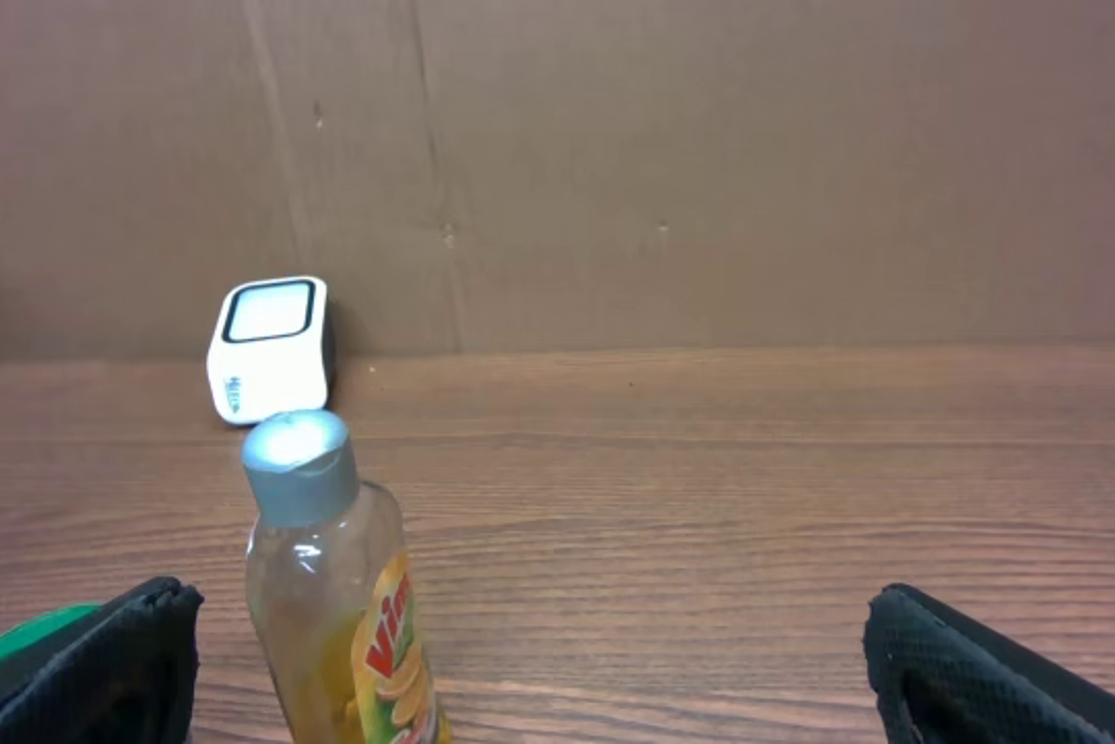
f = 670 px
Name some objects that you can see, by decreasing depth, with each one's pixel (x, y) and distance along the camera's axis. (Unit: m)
white digital device: [269, 354], 0.532 m
clear plastic bottle: [331, 598], 0.202 m

